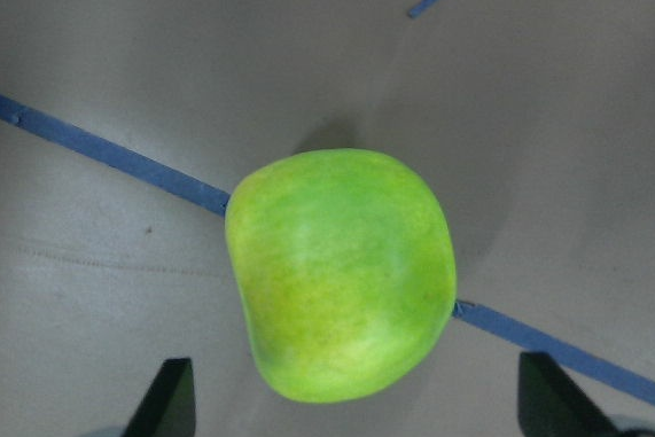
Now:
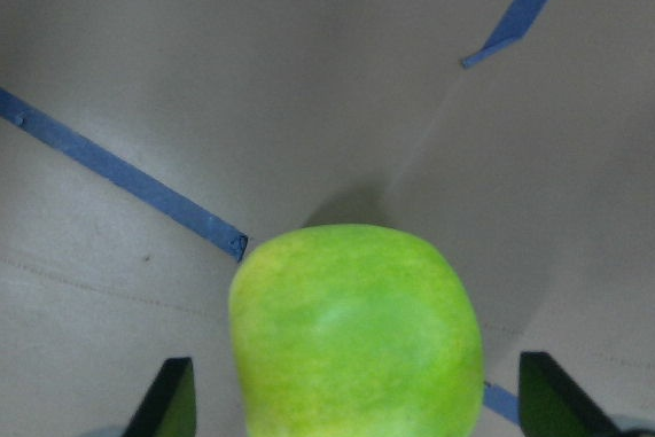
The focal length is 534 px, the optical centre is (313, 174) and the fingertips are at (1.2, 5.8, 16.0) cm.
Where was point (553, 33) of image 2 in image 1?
out of view
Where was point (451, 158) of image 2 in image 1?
[410, 100]
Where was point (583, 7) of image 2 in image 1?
out of view
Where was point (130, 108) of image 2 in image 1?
[114, 95]
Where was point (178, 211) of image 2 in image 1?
[171, 184]
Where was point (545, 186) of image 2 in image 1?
[497, 116]
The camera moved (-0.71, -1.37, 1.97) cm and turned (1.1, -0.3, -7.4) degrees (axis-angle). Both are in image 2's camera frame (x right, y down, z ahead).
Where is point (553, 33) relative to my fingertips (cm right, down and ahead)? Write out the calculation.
In image 1: out of view, so can't triangulate
Estimated depth ≈ 18.4 cm
Right of the camera = (x - centre x) * depth / focal length = (553 - 313) * 18.4 / 534 = 8.3 cm
Down from the camera = (y - centre y) * depth / focal length = (33 - 174) * 18.4 / 534 = -4.9 cm
Offset = (right, down, depth) - fingertips = (8.3, -4.9, 18.4) - (1.2, 5.8, 16.0) = (7.1, -10.7, 2.4) cm
Between the fingers? no
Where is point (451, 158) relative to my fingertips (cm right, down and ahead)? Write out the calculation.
In image 1: (410, 100)
Lens distortion: small
With the camera's turn undone = (410, 100) rotated by (-1.1, 0.3, 7.4) degrees = (421, 124)
Disparity in y = 124 - 158 = -34 px
Pixels from centre = 124 - 174 = -50 px
Depth = (focal length * move down - pixels from centre * move ahead) / disparity = (534 * (-1.37) - (-50) * 1.97) / (-34) = (-731.58 - (-98.5)) / (-34) = -633.08 / (-34) = 18.6 cm
Right of the camera = (x - centre x) * depth / focal length = (451 - 313) * 18.6 / 534 = 4.8 cm
Down from the camera = (y - centre y) * depth / focal length = (158 - 174) * 18.6 / 534 = -0.6 cm
Offset = (right, down, depth) - fingertips = (4.8, -0.6, 18.6) - (1.2, 5.8, 16.0) = (3.6, -6.4, 2.6) cm
Between the fingers? no
